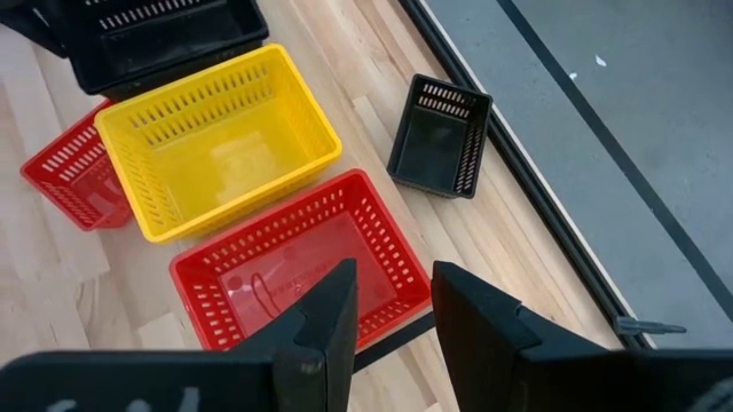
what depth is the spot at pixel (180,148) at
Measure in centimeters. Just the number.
32.6
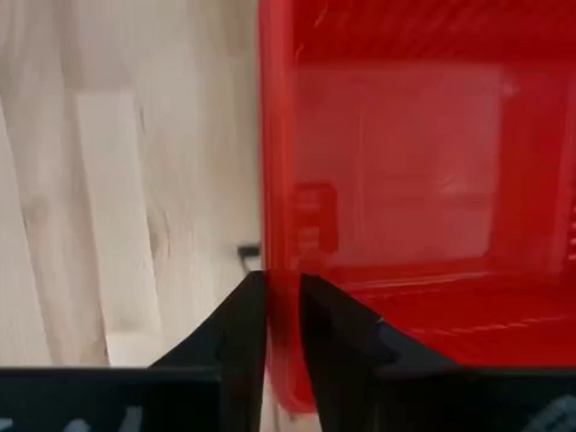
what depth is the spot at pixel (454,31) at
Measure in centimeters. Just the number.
20.5
